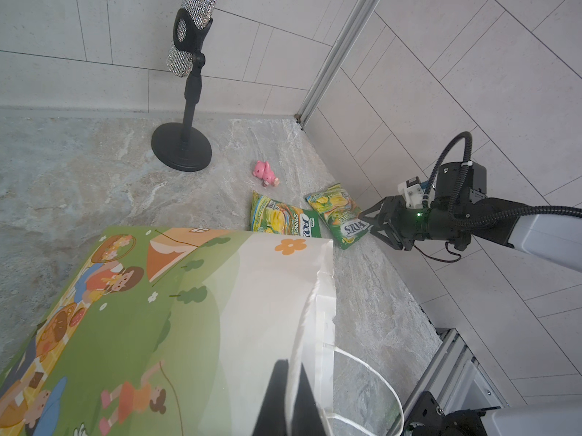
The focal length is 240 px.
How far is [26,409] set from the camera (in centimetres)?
17.1

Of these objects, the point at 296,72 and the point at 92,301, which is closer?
the point at 92,301

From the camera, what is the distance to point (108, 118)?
0.465 metres

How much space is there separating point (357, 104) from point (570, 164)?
44.3 centimetres

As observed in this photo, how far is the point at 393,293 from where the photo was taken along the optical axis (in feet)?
1.936

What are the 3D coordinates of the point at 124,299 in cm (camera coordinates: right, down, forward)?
(-13.8, 6.3, 19.7)

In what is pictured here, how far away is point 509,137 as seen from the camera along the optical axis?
0.485m

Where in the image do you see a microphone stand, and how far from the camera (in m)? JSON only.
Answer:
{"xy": [183, 146], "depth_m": 0.497}

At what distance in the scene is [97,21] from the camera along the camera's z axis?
0.387 meters

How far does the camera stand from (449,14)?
51.4 centimetres

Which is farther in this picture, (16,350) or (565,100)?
(565,100)

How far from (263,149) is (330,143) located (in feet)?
0.802

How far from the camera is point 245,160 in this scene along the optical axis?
1.913ft

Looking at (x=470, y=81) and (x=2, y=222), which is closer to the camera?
(x=2, y=222)

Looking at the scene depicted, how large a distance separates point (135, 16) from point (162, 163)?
21.7 cm

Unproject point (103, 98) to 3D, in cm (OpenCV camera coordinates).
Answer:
(-35.7, -21.3, 47.0)

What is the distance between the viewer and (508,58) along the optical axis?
1.534 feet

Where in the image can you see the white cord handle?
(301, 329)

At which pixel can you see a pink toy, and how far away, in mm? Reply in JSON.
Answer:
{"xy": [266, 174], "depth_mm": 568}

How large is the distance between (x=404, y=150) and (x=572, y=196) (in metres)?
0.305

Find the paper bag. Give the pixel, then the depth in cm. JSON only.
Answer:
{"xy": [138, 320], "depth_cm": 17.5}
